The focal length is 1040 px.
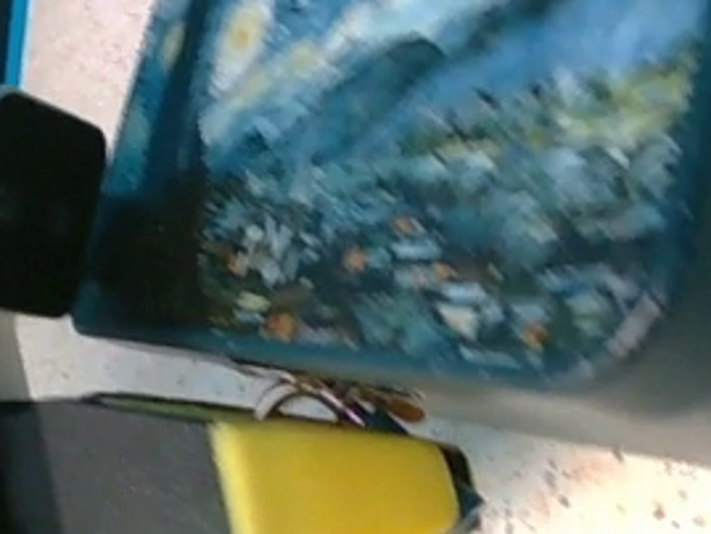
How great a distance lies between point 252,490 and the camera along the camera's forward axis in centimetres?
15.6

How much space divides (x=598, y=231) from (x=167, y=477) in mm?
85

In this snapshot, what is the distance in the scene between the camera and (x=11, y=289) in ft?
0.642

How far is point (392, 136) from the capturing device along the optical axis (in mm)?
147

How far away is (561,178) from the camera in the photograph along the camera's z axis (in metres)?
0.111

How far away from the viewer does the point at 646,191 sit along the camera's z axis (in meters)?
0.099

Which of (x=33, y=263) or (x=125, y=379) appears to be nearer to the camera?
(x=33, y=263)

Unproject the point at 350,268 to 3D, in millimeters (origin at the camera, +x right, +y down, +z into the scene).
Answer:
(-1, 0, 149)

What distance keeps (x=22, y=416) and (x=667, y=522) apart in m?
0.128

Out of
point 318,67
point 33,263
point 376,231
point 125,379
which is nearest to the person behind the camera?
point 376,231

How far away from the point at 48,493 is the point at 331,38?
0.090m

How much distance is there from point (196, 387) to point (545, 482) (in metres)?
0.188

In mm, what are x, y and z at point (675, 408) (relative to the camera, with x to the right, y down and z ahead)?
(29, 13, 99)

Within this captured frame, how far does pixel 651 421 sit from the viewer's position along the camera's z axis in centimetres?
10.2

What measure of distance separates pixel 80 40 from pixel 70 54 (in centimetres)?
2.1

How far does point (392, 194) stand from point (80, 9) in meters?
0.484

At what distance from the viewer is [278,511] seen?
0.156 meters

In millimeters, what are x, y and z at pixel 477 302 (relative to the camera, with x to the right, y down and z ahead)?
(14, 4, 120)

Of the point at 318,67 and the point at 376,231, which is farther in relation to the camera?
the point at 318,67

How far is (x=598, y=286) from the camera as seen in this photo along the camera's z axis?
0.101 m

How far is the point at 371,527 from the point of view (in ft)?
0.533

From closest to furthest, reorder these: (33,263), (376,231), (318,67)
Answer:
(376,231)
(318,67)
(33,263)
